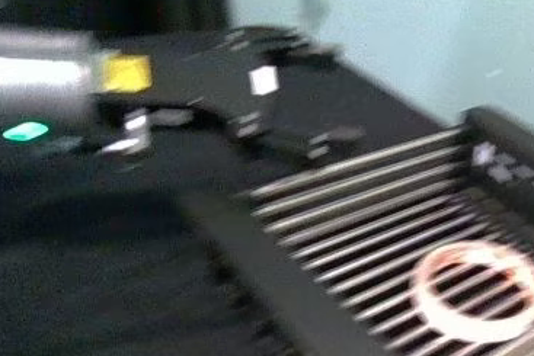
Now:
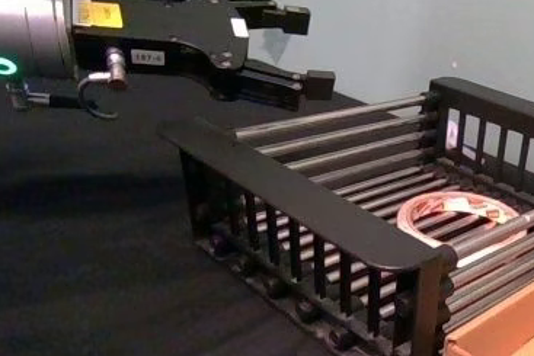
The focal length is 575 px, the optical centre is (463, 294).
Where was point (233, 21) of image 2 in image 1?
[257, 72]
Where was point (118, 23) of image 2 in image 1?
[142, 84]
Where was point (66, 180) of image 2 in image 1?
[95, 197]
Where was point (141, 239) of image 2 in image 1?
[164, 278]
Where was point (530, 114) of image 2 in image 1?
out of view
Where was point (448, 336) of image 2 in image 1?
out of view
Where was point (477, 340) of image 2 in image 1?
out of view
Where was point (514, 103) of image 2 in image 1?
out of view
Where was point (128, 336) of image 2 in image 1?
out of view
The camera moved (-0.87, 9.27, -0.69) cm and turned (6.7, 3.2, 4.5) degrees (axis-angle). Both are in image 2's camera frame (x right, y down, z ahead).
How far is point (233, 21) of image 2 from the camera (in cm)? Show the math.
In image 1: (257, 72)
Lens distortion: small
With the camera's turn undone = (257, 72) rotated by (-6.7, -3.2, -4.5) degrees = (214, 160)
Shift in y = 160 - 21 = 139 px
Pixels from centre = 160 - 294 = -134 px
Depth = (focal length · move down - pixels from centre · move ahead) / shift = (575 · 9.27 - (-134) · (-0.69)) / 139 = (5330.25 - 92.46) / 139 = 5237.79 / 139 = 37.7 cm
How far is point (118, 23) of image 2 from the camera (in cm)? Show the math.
In image 1: (142, 84)
Lens distortion: small
With the camera's turn undone = (142, 84) rotated by (-6.7, -3.2, -4.5) degrees = (97, 178)
Shift in y = 178 - 23 = 155 px
Pixels from centre = 178 - 294 = -116 px
Depth = (focal length · move down - pixels from centre · move ahead) / shift = (575 · 9.27 - (-116) · (-0.69)) / 155 = (5330.25 - 80.04) / 155 = 5250.21 / 155 = 33.9 cm
